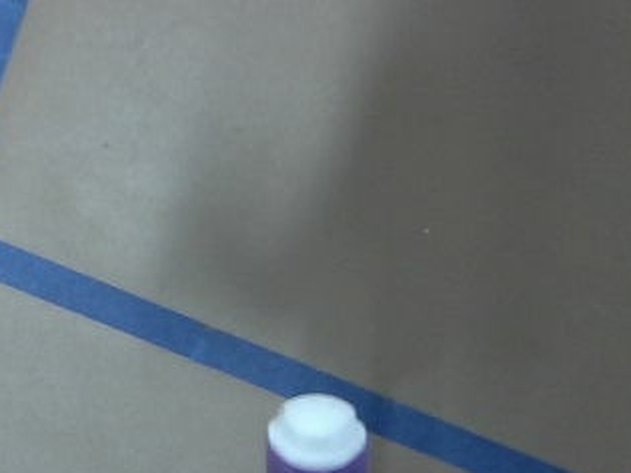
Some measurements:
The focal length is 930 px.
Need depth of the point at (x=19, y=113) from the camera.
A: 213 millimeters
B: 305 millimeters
A
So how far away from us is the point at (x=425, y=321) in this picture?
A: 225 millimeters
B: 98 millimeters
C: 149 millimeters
A
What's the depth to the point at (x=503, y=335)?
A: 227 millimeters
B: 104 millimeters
A
